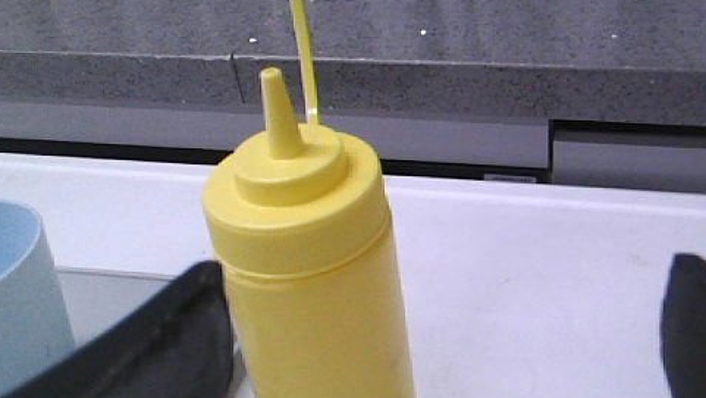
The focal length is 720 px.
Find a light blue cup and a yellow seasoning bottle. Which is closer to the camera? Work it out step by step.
Light blue cup: at (24, 313), depth ~ 29.5 cm
Yellow seasoning bottle: at (297, 212), depth ~ 22.8 cm
Comparison: 22.8 < 29.5
Closer to the camera: yellow seasoning bottle
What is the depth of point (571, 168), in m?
0.512
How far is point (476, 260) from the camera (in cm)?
44.6
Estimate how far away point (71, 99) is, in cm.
55.9
